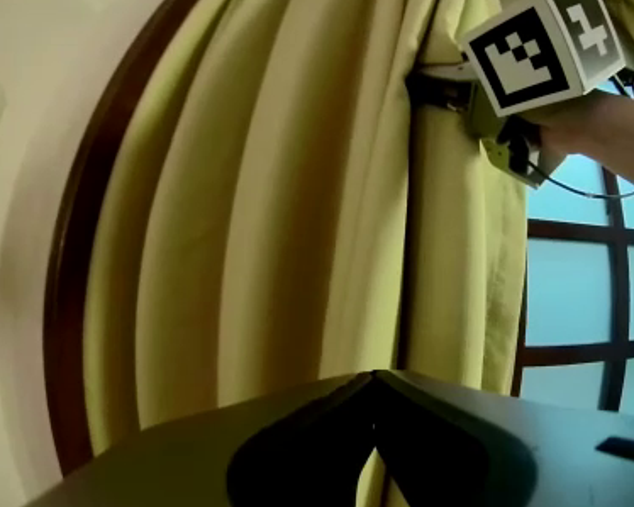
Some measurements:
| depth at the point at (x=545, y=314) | 38 centimeters. |
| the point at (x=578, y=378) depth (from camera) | 33 centimeters. |
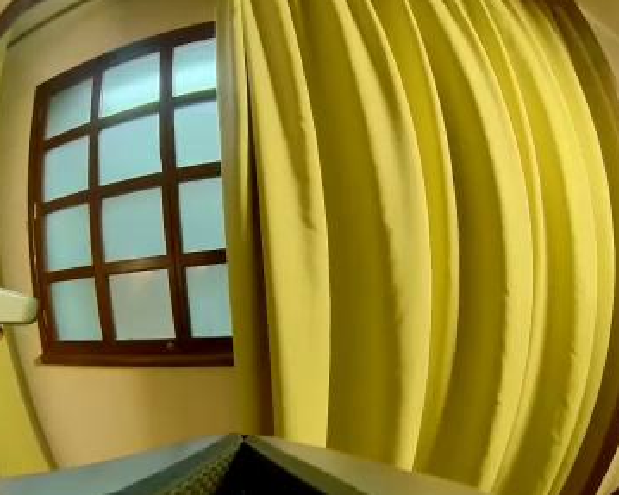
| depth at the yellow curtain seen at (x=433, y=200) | 65 centimeters. |
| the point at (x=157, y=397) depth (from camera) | 63 centimeters. |
